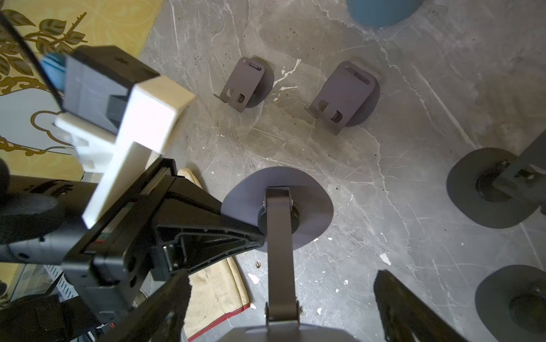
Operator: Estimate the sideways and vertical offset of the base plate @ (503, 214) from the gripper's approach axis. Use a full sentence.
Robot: The in-plane displacement from the gripper axis to the base plate @ (503, 214) amounts to 255 millimeters to the right and 50 millimeters down.
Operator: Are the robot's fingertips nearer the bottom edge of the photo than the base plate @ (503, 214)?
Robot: Yes.
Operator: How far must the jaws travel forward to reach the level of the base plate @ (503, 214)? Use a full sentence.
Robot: The remaining forward travel before the fingers are even with the base plate @ (503, 214) is 116 millimeters.
